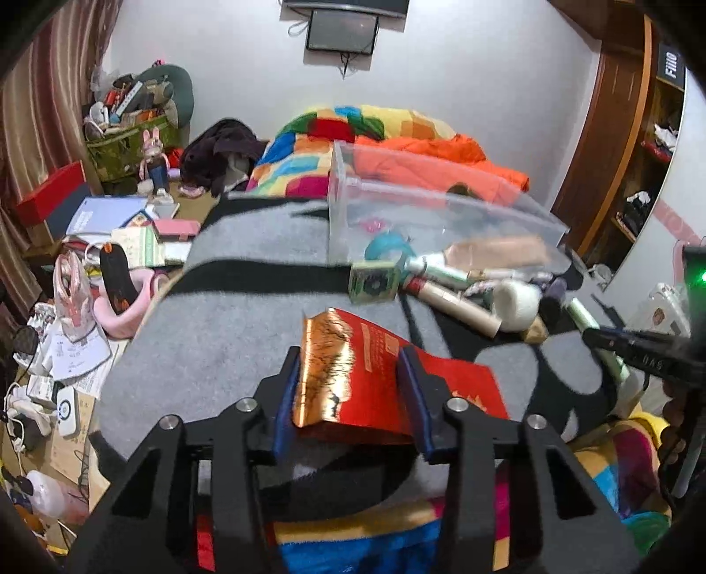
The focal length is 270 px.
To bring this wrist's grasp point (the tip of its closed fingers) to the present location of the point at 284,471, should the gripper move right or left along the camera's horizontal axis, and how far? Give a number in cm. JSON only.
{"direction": "left", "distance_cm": 3.1}

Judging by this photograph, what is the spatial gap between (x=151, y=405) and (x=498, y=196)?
457mm

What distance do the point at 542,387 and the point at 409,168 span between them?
296 millimetres

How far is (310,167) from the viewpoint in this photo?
0.650 metres

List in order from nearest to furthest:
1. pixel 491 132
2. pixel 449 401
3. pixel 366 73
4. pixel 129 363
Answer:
1. pixel 449 401
2. pixel 129 363
3. pixel 366 73
4. pixel 491 132

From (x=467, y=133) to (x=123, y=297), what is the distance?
2095 millimetres

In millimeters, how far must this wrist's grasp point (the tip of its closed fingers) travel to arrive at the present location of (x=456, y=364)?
58

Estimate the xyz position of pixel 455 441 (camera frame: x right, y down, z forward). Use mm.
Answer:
(29, 44, 63)

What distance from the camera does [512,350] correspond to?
17.7cm

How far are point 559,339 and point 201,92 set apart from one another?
202.8cm

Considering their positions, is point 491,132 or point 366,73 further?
point 491,132

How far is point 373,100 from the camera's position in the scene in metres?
1.452

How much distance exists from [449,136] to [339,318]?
1.067 meters

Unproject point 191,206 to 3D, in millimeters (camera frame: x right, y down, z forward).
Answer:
(-553, -267, 781)

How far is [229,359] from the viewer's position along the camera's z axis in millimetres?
141

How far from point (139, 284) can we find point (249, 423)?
59.5 centimetres

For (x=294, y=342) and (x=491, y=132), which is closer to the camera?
(x=294, y=342)

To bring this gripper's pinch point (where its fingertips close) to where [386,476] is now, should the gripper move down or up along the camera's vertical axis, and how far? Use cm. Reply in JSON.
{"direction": "down", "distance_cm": 5.5}

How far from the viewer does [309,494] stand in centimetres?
9.3

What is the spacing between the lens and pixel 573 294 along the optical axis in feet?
0.871

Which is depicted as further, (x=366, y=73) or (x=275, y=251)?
(x=366, y=73)

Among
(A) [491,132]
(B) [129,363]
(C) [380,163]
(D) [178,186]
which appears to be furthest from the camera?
(A) [491,132]

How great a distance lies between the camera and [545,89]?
1.274 meters

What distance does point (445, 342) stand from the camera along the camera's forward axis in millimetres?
177

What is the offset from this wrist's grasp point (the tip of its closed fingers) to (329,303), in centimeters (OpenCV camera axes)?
(-1.7, -2.1, 6.1)

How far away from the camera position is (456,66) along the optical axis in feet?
4.135

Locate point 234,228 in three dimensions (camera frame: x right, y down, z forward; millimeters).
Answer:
(-122, -58, 256)
